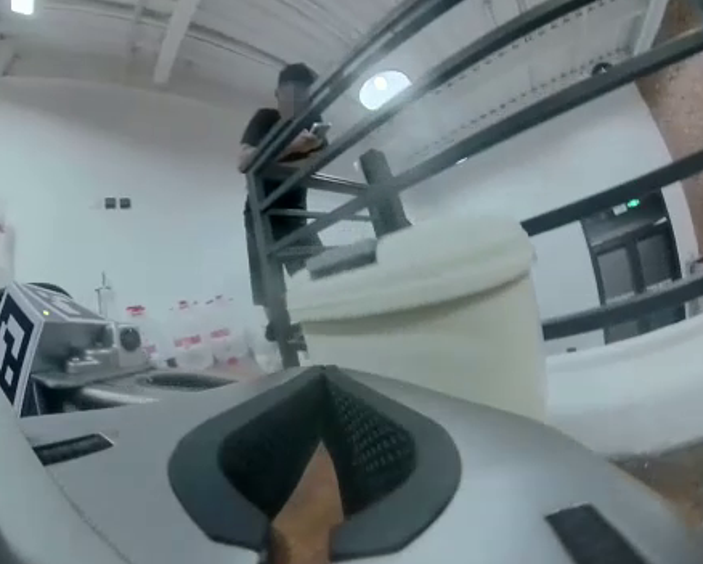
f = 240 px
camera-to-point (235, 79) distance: 2.33 metres
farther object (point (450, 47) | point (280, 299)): point (450, 47)
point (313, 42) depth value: 2.14 metres
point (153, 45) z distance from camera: 1.36 metres
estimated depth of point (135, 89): 1.56 metres
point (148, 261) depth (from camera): 1.67 metres
